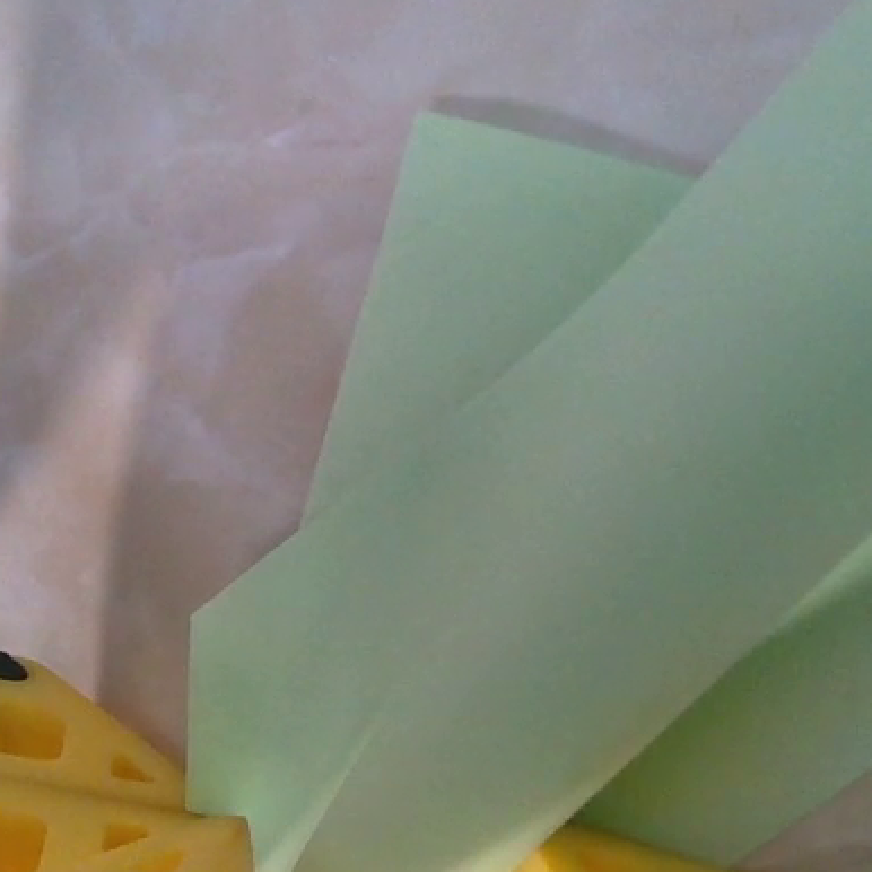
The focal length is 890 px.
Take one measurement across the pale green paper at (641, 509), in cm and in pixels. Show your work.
Real size ≈ 3.3 cm
Endpoints: (512, 371), (760, 637)
Size in pixels = √((760 - 512)² + (637 - 371)²) = 364 px
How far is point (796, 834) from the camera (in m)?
0.076
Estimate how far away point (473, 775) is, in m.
0.083
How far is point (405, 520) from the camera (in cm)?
9.3
